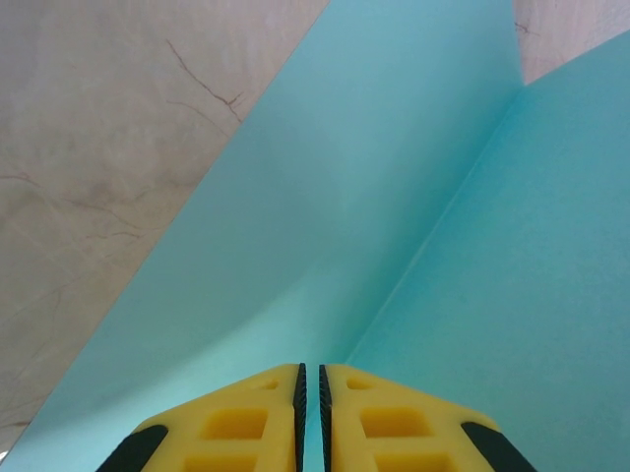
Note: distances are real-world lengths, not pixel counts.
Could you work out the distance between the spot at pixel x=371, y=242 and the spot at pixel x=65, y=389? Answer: about 89 millimetres
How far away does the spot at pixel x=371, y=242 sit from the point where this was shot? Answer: about 125 millimetres
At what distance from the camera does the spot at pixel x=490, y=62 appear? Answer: about 136 millimetres
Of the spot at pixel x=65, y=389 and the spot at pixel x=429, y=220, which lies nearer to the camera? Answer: the spot at pixel x=65, y=389
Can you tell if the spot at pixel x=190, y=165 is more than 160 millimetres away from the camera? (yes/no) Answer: no
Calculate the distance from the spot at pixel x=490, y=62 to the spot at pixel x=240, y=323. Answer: about 123 millimetres
